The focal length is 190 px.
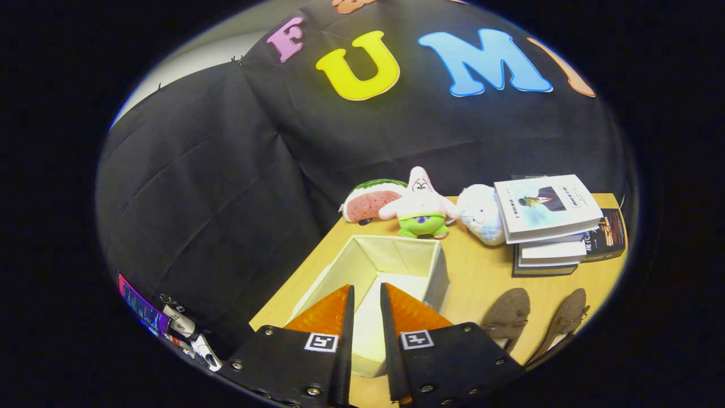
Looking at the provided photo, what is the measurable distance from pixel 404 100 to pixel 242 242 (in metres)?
0.940

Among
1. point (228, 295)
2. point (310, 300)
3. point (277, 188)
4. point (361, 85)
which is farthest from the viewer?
point (277, 188)

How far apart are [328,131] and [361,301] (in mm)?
720

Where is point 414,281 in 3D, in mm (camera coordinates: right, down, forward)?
(108, 184, 389)

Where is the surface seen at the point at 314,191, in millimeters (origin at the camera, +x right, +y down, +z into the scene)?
(-304, -130, 1014)

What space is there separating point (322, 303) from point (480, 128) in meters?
0.626

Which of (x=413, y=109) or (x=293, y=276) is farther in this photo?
(x=293, y=276)

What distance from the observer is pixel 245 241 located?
0.724m

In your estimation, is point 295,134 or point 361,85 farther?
point 295,134

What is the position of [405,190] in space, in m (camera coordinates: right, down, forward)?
(0.120, -0.078, 0.586)

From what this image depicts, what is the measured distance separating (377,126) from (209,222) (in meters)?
0.836

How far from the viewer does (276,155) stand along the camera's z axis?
2.840 feet

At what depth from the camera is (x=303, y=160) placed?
2.907ft

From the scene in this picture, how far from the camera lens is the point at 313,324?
0.082 meters

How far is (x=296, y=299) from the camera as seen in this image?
492mm

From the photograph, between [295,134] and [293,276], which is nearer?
[293,276]

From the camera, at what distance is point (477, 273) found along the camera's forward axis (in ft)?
1.157

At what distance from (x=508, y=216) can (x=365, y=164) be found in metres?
0.593

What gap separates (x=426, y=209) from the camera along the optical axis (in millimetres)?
463

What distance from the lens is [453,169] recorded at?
0.588 meters

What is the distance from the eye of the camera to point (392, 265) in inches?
15.64

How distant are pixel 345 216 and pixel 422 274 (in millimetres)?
429

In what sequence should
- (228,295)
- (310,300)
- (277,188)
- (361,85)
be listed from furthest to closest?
(277,188), (228,295), (361,85), (310,300)
